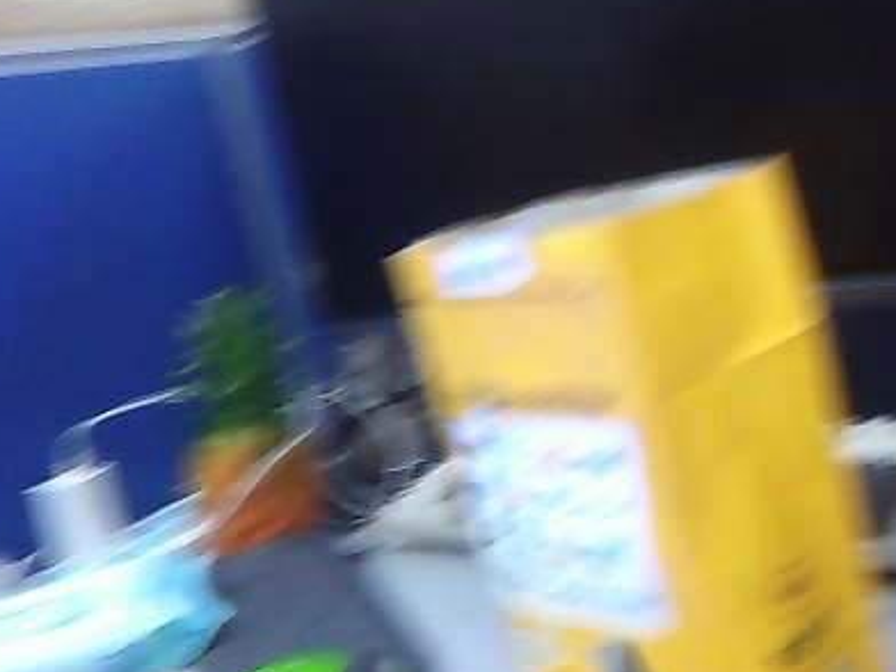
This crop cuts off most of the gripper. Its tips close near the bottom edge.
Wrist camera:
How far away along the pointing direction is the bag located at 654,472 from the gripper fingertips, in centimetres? Something like 22.4 centimetres.
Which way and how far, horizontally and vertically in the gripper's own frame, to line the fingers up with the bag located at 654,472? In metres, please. The gripper should go 0.025 metres right and 0.186 metres down.
